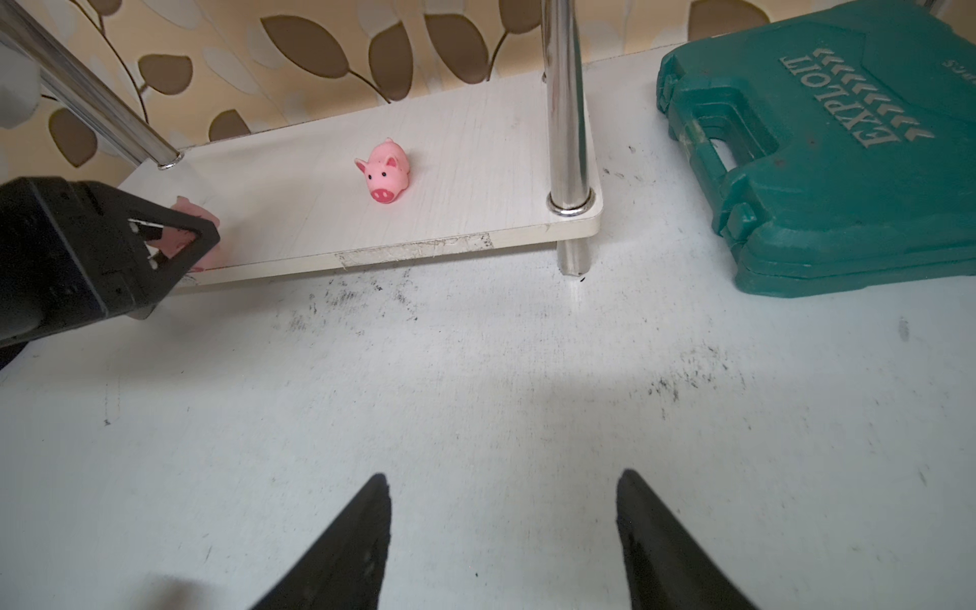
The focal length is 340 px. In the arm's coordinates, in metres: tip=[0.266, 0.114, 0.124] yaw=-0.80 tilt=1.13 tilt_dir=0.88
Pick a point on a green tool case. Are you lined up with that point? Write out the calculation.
Green tool case: at (835, 96)
Spot straight below the gripper: (548, 538)
Error right in the picture ≈ 0.223 m
Error up in the picture ≈ 0.227 m
Picture right, in the arm's axes = (cos(yaw), sin(yaw)) = (cos(-0.80), sin(-0.80)) = (0.697, -0.717)
Picture up, in the arm's axes = (-sin(yaw), cos(yaw)) = (0.717, 0.697)
Move = error right × picture right + error up × picture up = 0.223 × (0.697, -0.717) + 0.227 × (0.717, 0.697) = (0.318, -0.002) m
Target = tip + move = (0.266, 0.114) + (0.318, -0.002) = (0.584, 0.112) m
Distance to move = √(0.318² + (-0.002)²) = 0.318 m
Lined up (within 0.02 m)? 0.318 ≥ 0.02, so no
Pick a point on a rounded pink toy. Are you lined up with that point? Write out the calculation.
Rounded pink toy: at (384, 170)
Spot straight below the gripper: (548, 538)
Error right in the picture ≈ -0.096 m
Error up in the picture ≈ 0.216 m
Picture right, in the arm's axes = (cos(yaw), sin(yaw)) = (cos(-0.80), sin(-0.80)) = (0.697, -0.717)
Picture up, in the arm's axes = (-sin(yaw), cos(yaw)) = (0.717, 0.697)
Move = error right × picture right + error up × picture up = -0.096 × (0.697, -0.717) + 0.216 × (0.717, 0.697) = (0.088, 0.219) m
Target = tip + move = (0.266, 0.114) + (0.088, 0.219) = (0.354, 0.333) m
Distance to move = √(0.088² + 0.219²) = 0.236 m
Lined up (within 0.02 m)? 0.236 ≥ 0.02, so no
